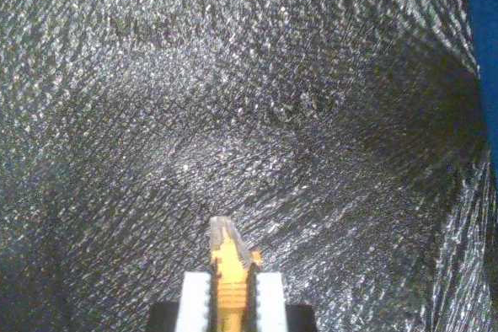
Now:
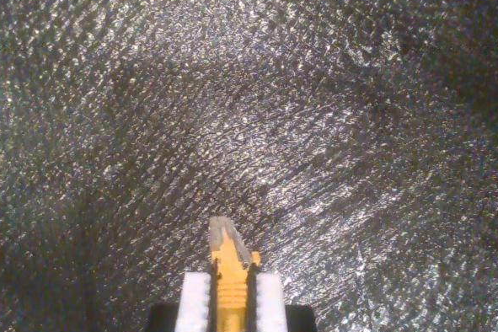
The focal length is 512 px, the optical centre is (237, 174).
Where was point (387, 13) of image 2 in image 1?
[304, 78]
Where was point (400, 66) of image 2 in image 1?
[316, 122]
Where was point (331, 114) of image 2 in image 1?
[260, 161]
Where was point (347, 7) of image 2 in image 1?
[271, 73]
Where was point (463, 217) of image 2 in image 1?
[371, 248]
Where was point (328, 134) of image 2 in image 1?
[257, 179]
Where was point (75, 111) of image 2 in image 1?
[33, 161]
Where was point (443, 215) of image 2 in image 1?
[354, 246]
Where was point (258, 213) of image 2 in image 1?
[198, 248]
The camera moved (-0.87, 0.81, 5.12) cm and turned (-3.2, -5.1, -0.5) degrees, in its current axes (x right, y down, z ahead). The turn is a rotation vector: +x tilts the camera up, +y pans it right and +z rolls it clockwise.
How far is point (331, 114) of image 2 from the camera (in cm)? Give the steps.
Match in image 1: (260, 161)
Lens distortion: small
Corrected for the turn = (260, 161) rotated by (3.2, 5.1, 0.5) degrees = (306, 132)
Parallax in x = 306 - 331 = -25 px
Pixels from centre = 306 - 237 = 69 px
Depth = (focal length * move right - pixels from centre * move ahead) / parallax = (512 * (-0.87) - 69 * 5.12) / (-25) = (-445.44 - 353.28) / (-25) = -798.72 / (-25) = 31.9 cm
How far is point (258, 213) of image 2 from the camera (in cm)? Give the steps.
Match in image 1: (198, 248)
Lens distortion: small
Corrected for the turn = (198, 248) rotated by (3.2, 5.1, 0.5) degrees = (243, 219)
Parallax in x = 243 - 258 = -15 px
Pixels from centre = 243 - 237 = 6 px
Depth = (focal length * move right - pixels from centre * move ahead) / parallax = (512 * (-0.87) - 6 * 5.12) / (-15) = (-445.44 - 30.72) / (-15) = -476.16 / (-15) = 31.7 cm
